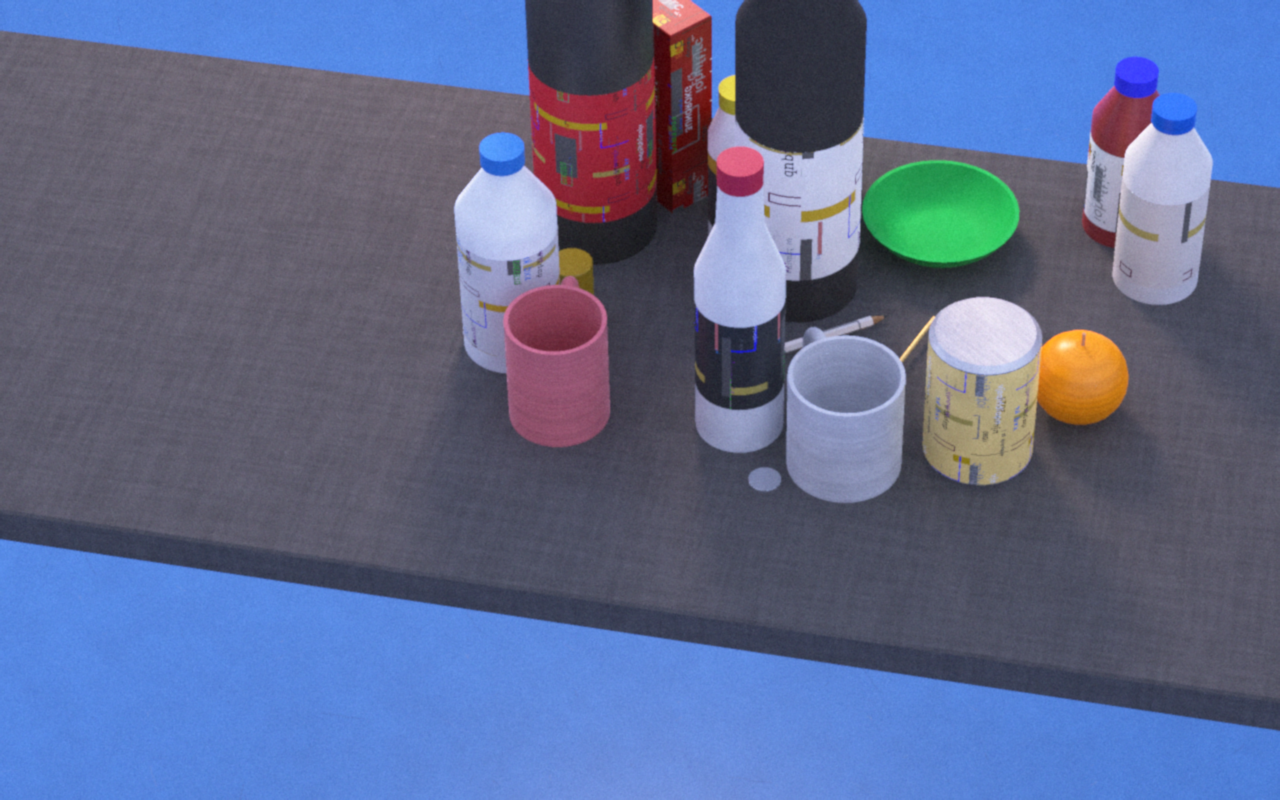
Determine whether the bottle located at 739,315 is wider than 8 cm.
A. No
B. Yes
A. No
What is the distance between the camera and the bottle located at 739,315?
A. 391 cm
B. 219 cm
B. 219 cm
teleop here, will the mug located at 557,364 fit between the pads at 20 cm open?
A. Yes
B. No
A. Yes
Along whichever side is longest, how long is the mug located at 557,364?
A. 6 cm
B. 11 cm
B. 11 cm
Tell me how far into the scene the coin sits, measured from the camera.
A. 47 cm
B. 103 cm
C. 225 cm
D. 493 cm
C. 225 cm
Between the coin located at 764,479 and the mug located at 557,364, what's the distance?
A. 54 cm
B. 16 cm
C. 29 cm
B. 16 cm
